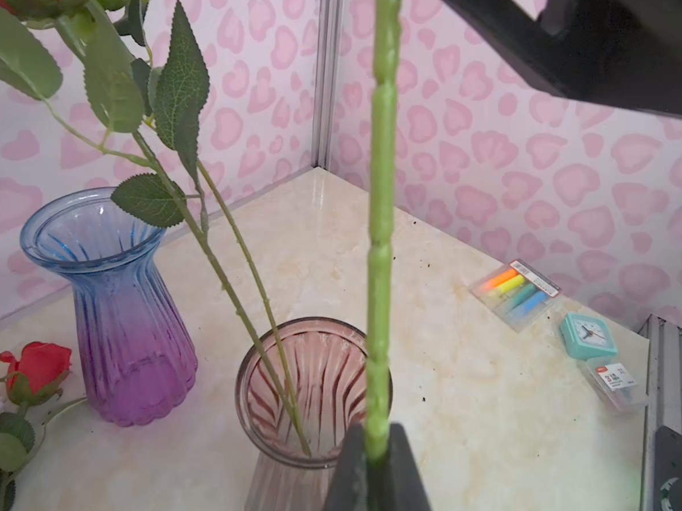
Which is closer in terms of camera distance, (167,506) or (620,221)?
(167,506)

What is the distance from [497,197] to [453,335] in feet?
0.974

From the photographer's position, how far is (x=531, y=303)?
610 millimetres

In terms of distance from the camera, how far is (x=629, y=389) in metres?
0.510

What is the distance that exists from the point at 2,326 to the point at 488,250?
77.3 centimetres

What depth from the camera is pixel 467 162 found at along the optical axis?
719 mm

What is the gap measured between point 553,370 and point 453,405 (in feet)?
0.551

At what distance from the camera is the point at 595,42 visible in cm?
10.4

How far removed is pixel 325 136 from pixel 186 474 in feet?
2.164

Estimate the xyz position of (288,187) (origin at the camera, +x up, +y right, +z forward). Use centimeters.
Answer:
(13.4, -10.6, 80.4)

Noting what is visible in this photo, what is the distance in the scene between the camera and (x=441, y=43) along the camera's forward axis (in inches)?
25.45

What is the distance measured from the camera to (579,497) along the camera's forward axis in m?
0.417

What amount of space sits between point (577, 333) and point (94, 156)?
2.367 ft

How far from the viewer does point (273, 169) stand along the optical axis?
0.824 metres

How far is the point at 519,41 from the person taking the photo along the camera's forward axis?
0.098m

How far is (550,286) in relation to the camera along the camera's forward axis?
2.089ft

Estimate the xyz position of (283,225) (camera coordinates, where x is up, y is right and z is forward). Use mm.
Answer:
(54, -102, 714)

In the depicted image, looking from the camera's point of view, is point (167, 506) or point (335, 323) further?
point (167, 506)

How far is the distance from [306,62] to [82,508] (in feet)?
2.310

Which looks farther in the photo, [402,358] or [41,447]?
[402,358]

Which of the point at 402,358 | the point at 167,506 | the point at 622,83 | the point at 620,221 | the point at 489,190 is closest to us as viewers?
the point at 622,83

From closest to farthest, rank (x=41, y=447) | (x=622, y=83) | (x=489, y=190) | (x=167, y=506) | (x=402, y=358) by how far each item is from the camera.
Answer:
(x=622, y=83) → (x=167, y=506) → (x=41, y=447) → (x=402, y=358) → (x=489, y=190)

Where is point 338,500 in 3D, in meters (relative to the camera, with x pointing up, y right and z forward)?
(-0.041, 0.000, 0.073)
